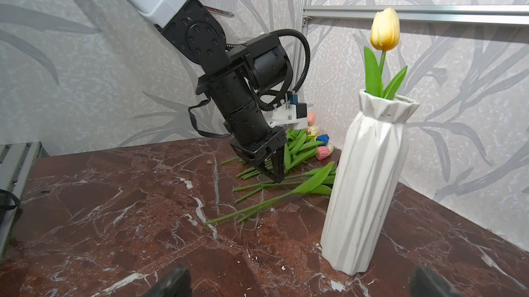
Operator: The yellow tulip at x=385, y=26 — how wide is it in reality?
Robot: 32 mm
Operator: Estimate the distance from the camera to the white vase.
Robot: 272 mm
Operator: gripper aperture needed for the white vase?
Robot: 78 mm
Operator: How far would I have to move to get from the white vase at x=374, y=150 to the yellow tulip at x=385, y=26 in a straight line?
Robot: 140 mm
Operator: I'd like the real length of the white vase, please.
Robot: 238 mm
